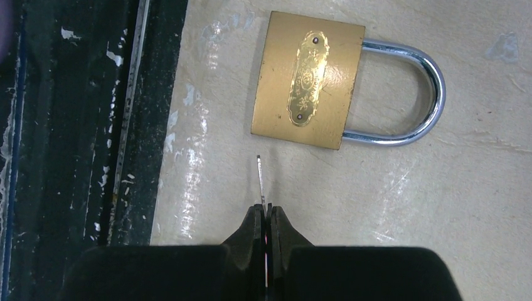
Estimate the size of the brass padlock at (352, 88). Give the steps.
Physical size ≈ 10.3 cm
Opposite edges: (259, 72), (444, 104)
Size in the image = √((444 - 259)² + (104 - 72)²) = 188 px
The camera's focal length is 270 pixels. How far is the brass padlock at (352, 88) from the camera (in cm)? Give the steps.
Distance from the camera = focal length · physical size / size in the image = 270 · 10.3 / 188 = 14.8 cm
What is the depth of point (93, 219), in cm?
17.8
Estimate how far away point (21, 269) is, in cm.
18.8
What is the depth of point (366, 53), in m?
0.153
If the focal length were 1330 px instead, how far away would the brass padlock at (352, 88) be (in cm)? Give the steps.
Distance from the camera = focal length · physical size / size in the image = 1330 · 10.3 / 188 = 72.9 cm
